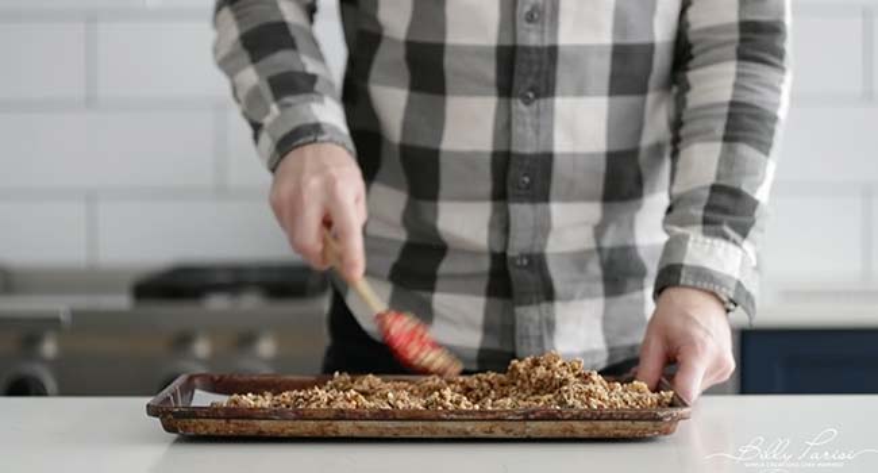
<question>What is the real-world size of the baking sheet at its longest in meters? Tell me briefly.</question>
<answer>Around 0.5 meters, longest side.</answer>
